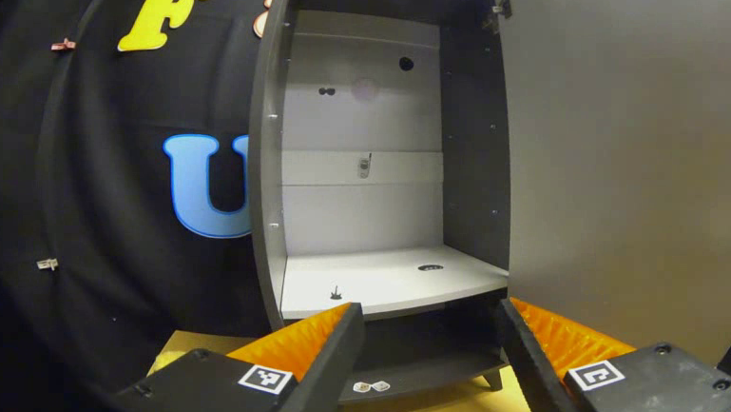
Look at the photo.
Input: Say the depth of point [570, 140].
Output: 288 mm
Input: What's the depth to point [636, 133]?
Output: 198 mm
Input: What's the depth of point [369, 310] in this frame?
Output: 386 mm
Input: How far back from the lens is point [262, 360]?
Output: 102 mm
